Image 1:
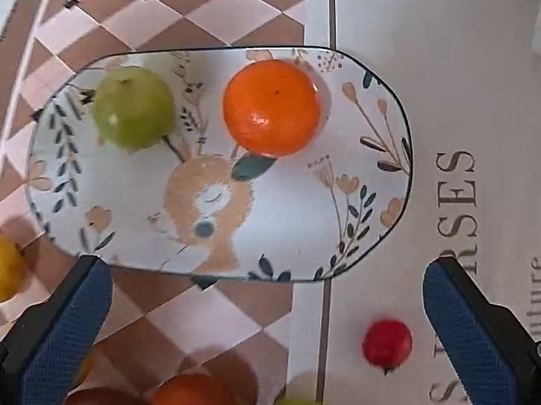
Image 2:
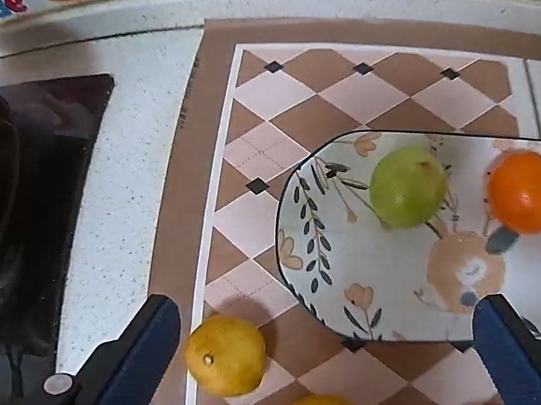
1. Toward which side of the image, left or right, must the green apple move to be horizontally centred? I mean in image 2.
Left
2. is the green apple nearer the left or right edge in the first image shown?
Left
